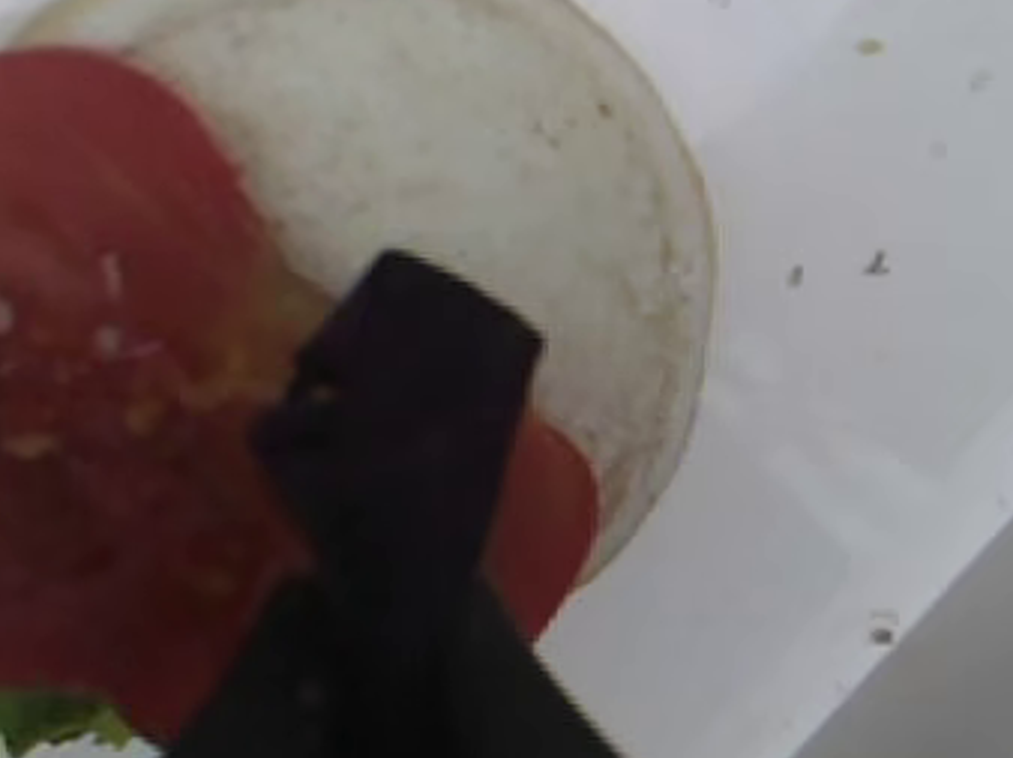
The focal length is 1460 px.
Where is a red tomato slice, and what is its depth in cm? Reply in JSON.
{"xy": [49, 319], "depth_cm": 14.3}
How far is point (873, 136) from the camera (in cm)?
18.0
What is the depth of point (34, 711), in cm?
16.0
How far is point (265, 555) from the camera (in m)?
0.15
